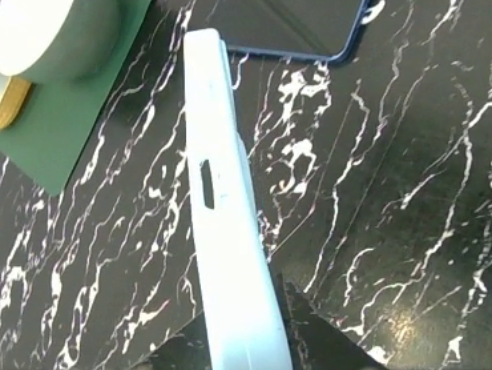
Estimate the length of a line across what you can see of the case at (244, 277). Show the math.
Physical size ≈ 1.2 cm
Endpoints: (200, 284), (270, 273)
Size in pixels = sqrt((270 - 200)^2 + (284 - 273)^2) = 71 px
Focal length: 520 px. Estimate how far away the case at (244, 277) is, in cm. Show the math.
Distance = focal length * physical size / size in pixels = 520 * 1.2 / 71 = 8.8 cm
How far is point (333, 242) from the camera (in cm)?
34.2
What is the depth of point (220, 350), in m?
0.08
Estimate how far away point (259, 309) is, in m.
0.08
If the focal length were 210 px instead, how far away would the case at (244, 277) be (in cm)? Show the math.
Distance = focal length * physical size / size in pixels = 210 * 1.2 / 71 = 3.5 cm
